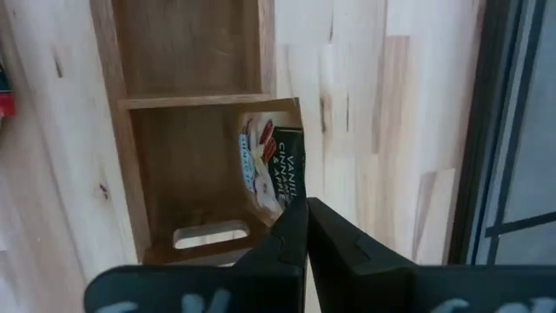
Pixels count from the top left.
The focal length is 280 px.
Could you work out the distance between the tea sachet near (277, 165) and the spot at (540, 29) (metres)? Tell me briefly. -> About 0.305 m apart.
What is the distance between the camera and the tea sachet near (277, 165) (metres)? Tell me briefly. -> 0.116 m or so.
The spot at (473, 245) is less than 0.7 m from camera, true? -> Yes.
Estimate depth: the spot at (92, 114). Give it in metres. Answer in a sentence. -> The depth is 0.166 m.
How far is the spot at (473, 245) located from the spot at (464, 241) (metres)? Tell me briefly. -> About 0.012 m apart.
Of the spot at (90, 229) and the spot at (491, 116), which has the smaller depth? Answer in a sentence. -> I'd say the spot at (90, 229).
